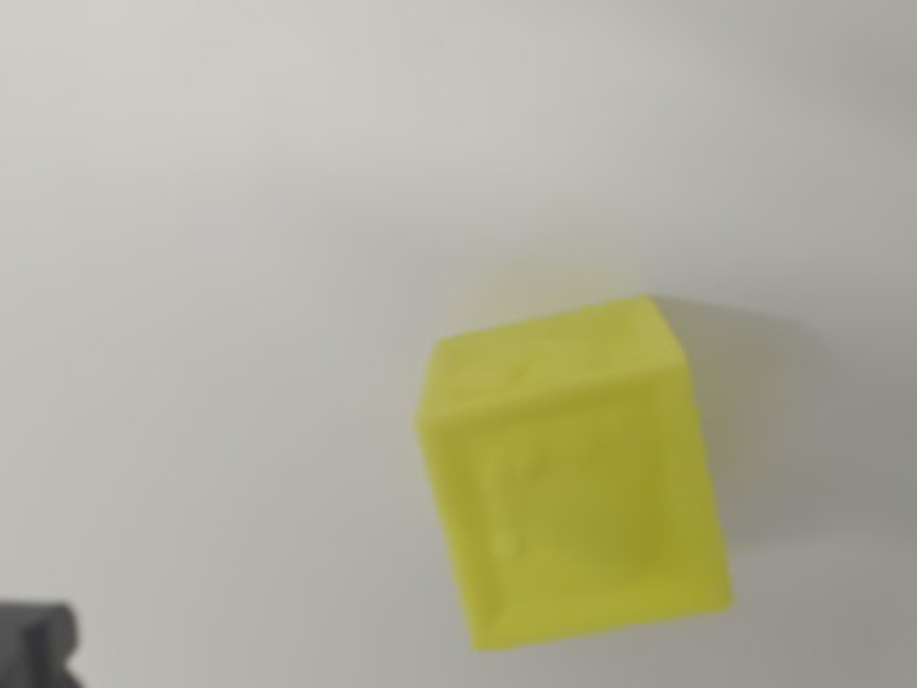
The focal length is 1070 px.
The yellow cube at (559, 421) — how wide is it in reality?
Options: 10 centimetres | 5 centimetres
5 centimetres
